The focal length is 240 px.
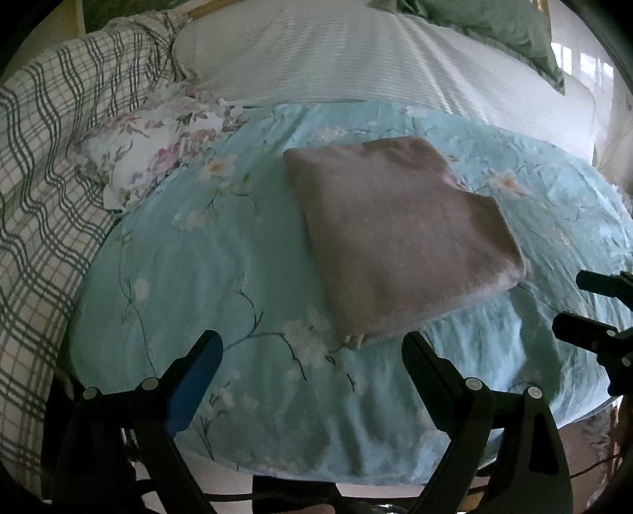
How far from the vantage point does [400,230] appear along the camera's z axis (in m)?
0.236

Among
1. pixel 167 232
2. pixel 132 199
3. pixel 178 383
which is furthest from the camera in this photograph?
pixel 132 199

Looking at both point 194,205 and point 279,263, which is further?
point 194,205

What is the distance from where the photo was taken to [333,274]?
8.92 inches

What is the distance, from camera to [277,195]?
357 mm

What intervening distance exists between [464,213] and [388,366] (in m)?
0.193

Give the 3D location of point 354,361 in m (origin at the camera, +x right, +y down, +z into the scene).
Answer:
(0.036, 0.083, 0.197)

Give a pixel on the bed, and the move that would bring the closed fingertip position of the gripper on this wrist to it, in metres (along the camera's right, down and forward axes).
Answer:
[356,59], offset (0.109, -0.547, 0.308)

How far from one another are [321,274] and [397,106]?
0.528 meters

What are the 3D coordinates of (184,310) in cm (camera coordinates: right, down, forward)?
(-14.4, 5.0, 24.6)

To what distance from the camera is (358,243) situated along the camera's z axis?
0.232m

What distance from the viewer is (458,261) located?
0.700ft

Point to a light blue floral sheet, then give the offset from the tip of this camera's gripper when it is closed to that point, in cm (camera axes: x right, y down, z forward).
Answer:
[197, 257], offset (-15.0, -4.5, 16.5)

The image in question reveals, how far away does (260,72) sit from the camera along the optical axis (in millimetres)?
495

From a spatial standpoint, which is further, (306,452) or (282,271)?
(282,271)

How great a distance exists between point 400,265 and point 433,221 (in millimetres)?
74

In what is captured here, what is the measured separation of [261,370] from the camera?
0.200 meters

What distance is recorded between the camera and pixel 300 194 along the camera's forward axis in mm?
308

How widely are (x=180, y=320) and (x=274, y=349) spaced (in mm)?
115

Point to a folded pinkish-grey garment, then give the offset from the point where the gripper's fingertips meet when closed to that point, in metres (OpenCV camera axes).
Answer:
(400, 237), offset (0.088, -0.063, 0.102)
